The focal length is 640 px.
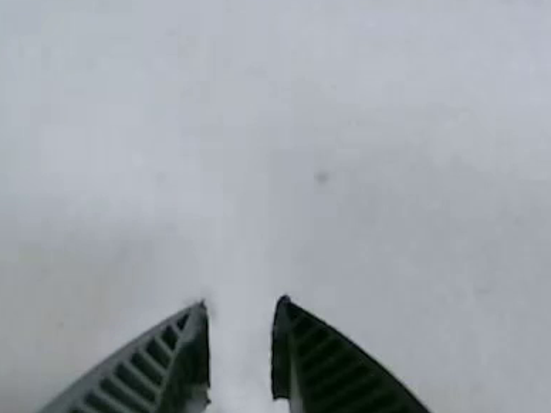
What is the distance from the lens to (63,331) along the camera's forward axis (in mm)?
165

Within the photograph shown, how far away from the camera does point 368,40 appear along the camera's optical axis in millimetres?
227

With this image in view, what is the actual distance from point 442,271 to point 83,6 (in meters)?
0.142

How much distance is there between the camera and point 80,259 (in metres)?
0.173

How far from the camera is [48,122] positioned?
188 millimetres

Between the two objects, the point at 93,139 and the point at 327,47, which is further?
the point at 327,47

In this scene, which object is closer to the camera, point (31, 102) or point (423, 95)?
point (31, 102)

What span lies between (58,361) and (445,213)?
122 mm

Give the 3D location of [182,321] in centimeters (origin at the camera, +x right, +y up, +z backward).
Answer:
(-1.9, -2.3, -12.8)

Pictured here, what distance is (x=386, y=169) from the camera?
207mm

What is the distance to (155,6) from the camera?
0.213 metres

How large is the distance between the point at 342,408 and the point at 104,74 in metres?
0.138

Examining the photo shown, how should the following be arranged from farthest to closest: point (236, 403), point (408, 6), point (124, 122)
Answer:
point (408, 6), point (124, 122), point (236, 403)

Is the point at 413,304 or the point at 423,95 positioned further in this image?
the point at 423,95

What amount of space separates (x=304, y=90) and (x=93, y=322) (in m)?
0.101

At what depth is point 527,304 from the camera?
0.650 ft

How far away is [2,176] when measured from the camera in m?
0.178

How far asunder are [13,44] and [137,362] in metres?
0.127

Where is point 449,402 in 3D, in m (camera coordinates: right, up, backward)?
(0.048, -0.054, -0.180)

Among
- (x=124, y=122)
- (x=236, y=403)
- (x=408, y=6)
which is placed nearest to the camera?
(x=236, y=403)

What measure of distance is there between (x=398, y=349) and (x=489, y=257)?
4.4 centimetres

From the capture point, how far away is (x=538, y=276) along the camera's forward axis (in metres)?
0.203

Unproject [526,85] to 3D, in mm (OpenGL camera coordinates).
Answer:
(89, 43, -233)
